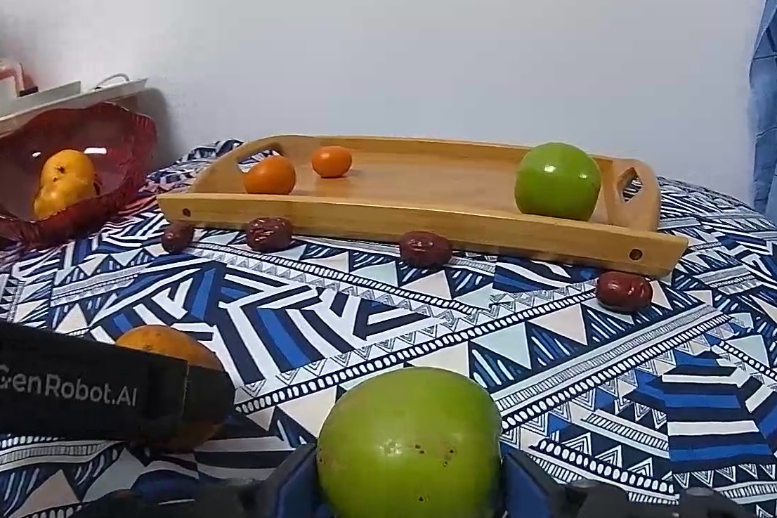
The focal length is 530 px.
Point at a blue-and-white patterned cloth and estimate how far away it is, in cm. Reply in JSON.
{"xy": [756, 384], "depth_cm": 21.4}
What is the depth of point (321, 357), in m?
0.24
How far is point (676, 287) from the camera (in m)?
0.29
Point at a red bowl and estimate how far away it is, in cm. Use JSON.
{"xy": [120, 140], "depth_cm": 49.0}
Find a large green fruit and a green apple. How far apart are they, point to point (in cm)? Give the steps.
Large green fruit: pixel (409, 448), depth ≈ 11.7 cm
Green apple: pixel (557, 175), depth ≈ 30.4 cm
Difference across the image ≈ 15.1 cm
Depth difference = 30.4 - 11.7 = 18.7 cm
Distance = √(difference across the image² + depth difference²) = √(15.1² + 18.7²) = 24.0 cm
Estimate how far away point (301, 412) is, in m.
0.21
